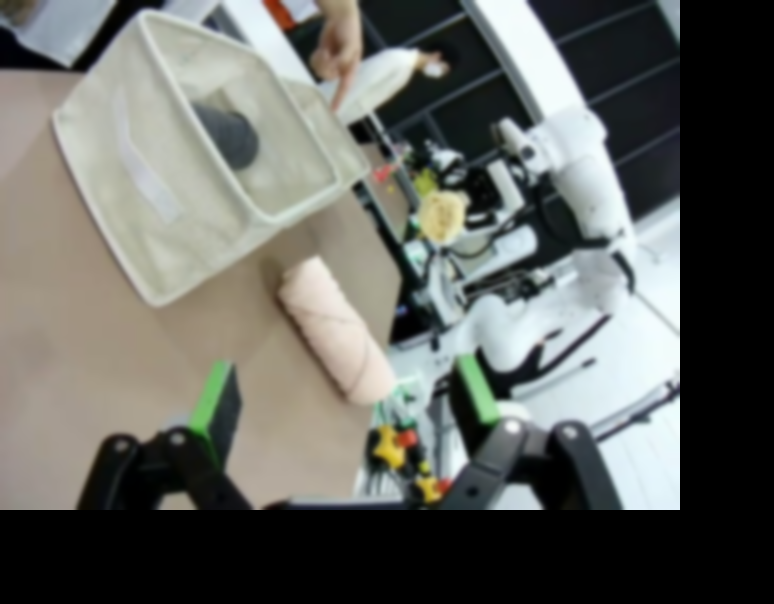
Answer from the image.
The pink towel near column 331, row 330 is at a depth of 48.2cm.
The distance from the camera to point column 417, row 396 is 104.0cm.
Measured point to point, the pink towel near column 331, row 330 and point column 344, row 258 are 32.3cm apart.
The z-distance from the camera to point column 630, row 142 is 353.5cm.
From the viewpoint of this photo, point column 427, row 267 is 223.8cm away.
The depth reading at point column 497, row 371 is 91.4cm.
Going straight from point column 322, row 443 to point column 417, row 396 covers 68.4cm.
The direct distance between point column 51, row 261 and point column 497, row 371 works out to 96.5cm.
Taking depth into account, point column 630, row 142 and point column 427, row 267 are 354.7cm apart.
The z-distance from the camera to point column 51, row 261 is 23.1cm.
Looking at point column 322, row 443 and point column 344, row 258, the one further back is point column 344, row 258.
